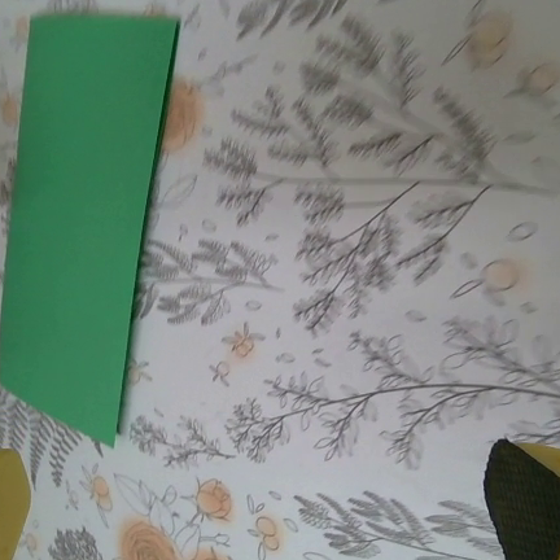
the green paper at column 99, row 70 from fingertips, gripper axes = 2.8 inches left, then 2.4 inches up, then 7.0 inches forward
